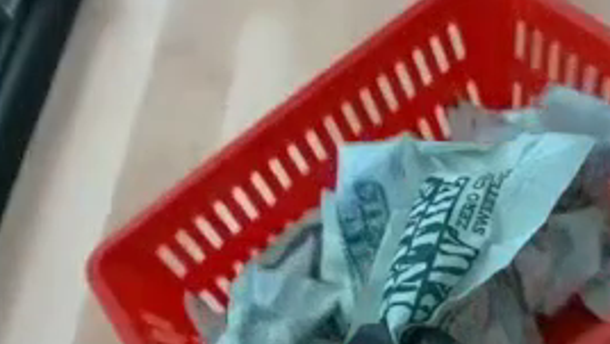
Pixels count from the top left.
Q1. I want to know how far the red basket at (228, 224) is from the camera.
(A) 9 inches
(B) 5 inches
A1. (A)

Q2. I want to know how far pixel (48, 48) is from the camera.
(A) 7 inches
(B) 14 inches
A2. (B)

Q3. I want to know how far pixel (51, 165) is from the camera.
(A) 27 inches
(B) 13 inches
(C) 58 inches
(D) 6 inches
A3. (B)

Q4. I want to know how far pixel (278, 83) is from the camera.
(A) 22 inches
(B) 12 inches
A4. (B)

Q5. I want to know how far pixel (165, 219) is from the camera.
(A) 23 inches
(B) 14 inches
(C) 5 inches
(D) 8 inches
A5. (D)

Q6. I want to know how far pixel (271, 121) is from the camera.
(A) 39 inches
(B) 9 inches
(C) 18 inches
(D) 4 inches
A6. (B)

